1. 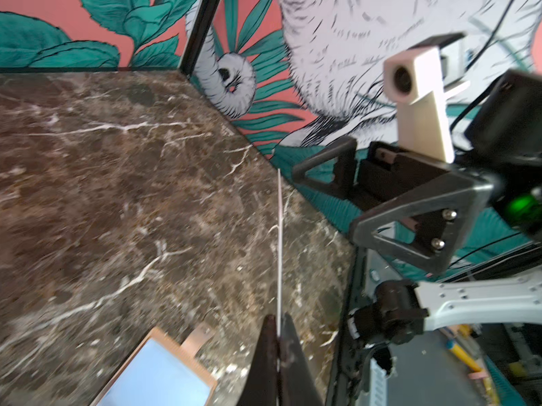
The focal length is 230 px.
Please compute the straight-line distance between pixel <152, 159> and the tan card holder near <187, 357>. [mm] 319
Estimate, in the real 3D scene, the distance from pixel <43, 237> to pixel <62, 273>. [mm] 51
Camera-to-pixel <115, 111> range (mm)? 449
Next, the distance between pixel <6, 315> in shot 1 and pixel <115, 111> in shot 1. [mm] 348
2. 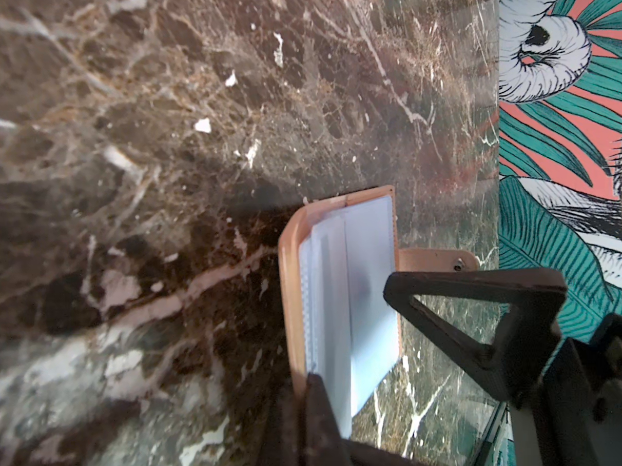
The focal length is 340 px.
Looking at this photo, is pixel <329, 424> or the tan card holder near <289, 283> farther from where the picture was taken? tan card holder near <289, 283>
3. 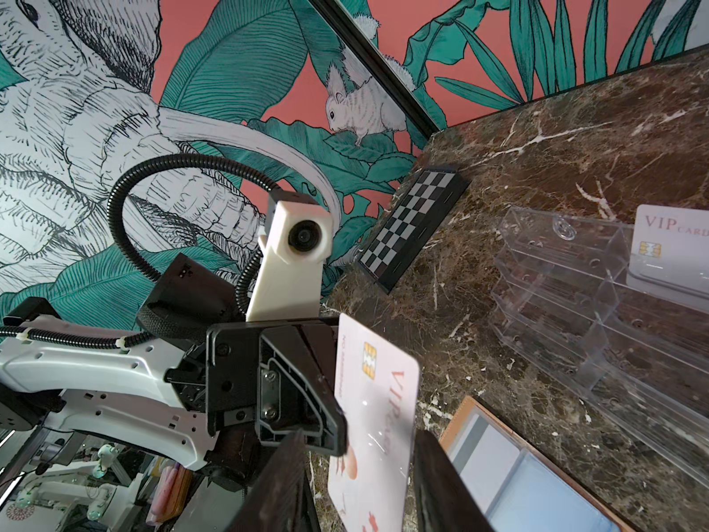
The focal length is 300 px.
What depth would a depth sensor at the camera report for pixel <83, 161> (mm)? 590
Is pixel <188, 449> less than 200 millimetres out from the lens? no
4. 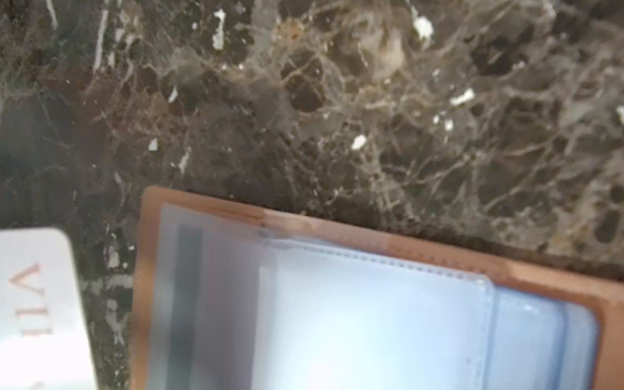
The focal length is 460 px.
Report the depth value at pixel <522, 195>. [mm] 89
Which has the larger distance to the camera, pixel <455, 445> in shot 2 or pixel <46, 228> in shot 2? pixel <455, 445> in shot 2
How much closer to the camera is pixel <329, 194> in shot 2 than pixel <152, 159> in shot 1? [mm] 269
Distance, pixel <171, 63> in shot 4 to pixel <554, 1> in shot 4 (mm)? 137
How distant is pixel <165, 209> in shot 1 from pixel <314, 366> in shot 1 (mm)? 354
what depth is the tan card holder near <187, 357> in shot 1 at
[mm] 296
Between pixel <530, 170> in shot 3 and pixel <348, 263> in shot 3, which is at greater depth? pixel <348, 263> in shot 3
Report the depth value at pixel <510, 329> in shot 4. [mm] 80
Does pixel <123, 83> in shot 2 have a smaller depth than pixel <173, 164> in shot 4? yes
